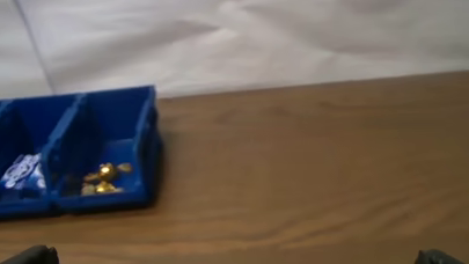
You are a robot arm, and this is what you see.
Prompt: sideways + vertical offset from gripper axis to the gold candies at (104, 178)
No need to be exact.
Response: left: 7 in, then down: 8 in

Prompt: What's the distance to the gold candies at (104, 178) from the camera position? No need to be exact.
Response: 18 in

